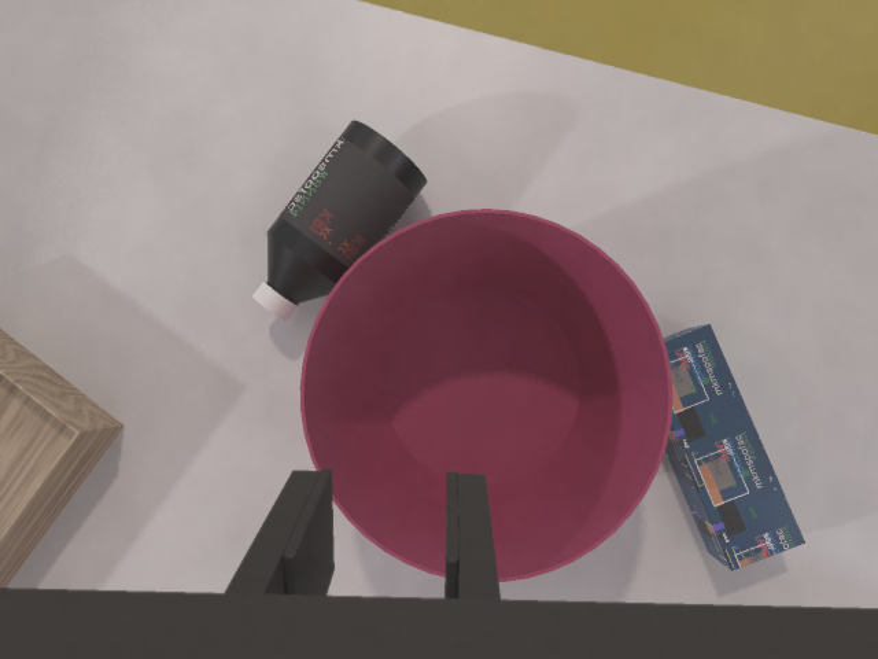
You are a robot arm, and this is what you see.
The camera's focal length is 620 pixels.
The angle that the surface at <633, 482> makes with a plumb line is 1 degree.
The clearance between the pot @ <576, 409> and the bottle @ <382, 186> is 0.029 meters.
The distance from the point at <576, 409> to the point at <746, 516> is 0.125 meters.
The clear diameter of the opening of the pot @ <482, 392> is 0.188 meters.
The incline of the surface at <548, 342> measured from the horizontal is 0 degrees.
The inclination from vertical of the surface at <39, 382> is 0 degrees.
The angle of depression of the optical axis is 85 degrees.
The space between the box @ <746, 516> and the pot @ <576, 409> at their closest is 0.017 meters.
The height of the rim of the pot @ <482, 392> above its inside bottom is 0.127 meters.
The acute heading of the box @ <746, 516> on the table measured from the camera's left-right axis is 68 degrees.
